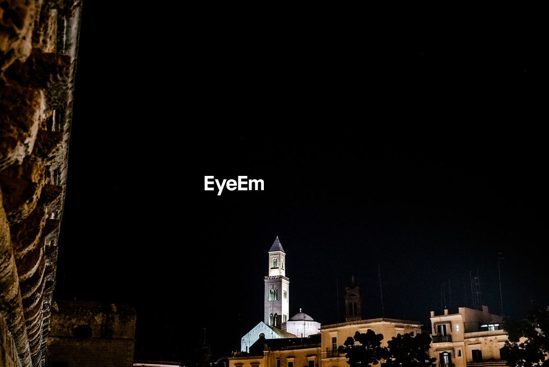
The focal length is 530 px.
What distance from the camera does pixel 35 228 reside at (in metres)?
2.68

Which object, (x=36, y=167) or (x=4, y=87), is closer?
(x=4, y=87)

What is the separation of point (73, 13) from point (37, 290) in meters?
2.62

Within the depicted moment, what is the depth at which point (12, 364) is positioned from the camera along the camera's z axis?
4.35 m

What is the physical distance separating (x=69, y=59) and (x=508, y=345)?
109 ft

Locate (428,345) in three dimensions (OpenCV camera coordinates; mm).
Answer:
(10547, 11077, 36348)

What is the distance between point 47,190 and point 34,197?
0.61m

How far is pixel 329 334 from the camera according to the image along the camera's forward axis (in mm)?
51632

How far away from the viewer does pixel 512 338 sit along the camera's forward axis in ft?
100

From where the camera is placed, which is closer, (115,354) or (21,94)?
(21,94)

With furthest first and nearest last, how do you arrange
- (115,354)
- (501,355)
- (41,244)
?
(501,355) > (115,354) > (41,244)

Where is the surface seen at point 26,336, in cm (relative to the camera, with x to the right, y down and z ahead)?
(-217, 134, 471)

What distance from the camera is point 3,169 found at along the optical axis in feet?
6.51

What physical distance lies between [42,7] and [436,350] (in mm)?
47117

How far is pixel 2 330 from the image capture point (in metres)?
3.31

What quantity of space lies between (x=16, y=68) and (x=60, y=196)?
1.33 m

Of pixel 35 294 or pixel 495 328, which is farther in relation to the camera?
pixel 495 328

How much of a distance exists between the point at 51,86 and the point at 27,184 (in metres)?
0.42

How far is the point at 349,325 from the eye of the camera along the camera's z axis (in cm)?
5011

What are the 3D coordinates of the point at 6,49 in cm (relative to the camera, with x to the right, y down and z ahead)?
(-72, -36, 144)

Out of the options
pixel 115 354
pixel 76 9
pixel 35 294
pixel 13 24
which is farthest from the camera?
pixel 115 354

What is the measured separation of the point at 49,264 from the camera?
4.64 meters

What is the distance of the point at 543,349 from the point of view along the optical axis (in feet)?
98.0
